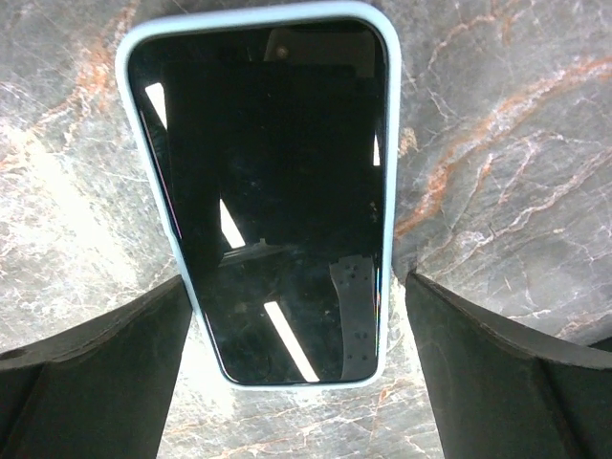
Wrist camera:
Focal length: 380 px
[INFO] pale-blue case in frame: Yes.
